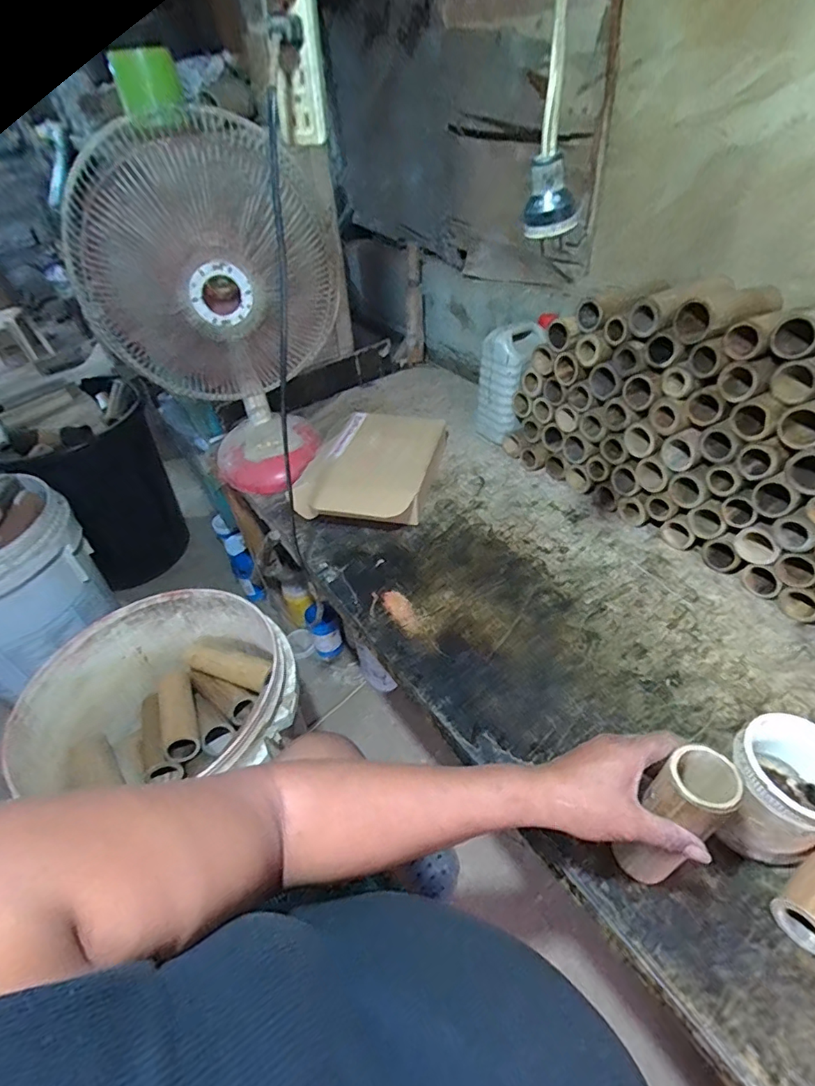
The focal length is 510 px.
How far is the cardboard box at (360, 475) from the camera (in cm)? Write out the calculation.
Edges: (292, 485), (429, 485)
Actual span: about 26.5 cm
Apparent span = 429 - 292 = 137 px
Distance = focal length * actual span / apparent span = 510 * 26.5 / 137 = 98.6 cm
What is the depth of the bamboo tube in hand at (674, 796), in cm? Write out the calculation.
Edges: (726, 757), (623, 871)
Actual span: about 13.6 cm
Apparent span = sqrt((726 - 623)^2 + (871 - 757)^2) = 154 px
Distance = focal length * actual span / apparent span = 510 * 13.6 / 154 = 45.0 cm
